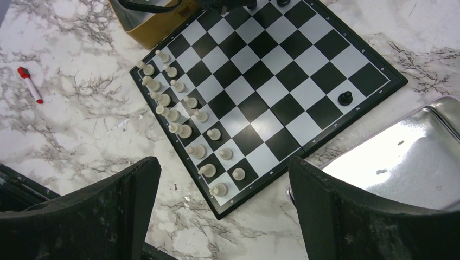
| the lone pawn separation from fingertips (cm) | 19.5 |
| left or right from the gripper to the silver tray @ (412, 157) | right |
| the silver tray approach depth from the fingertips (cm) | 6.5 |
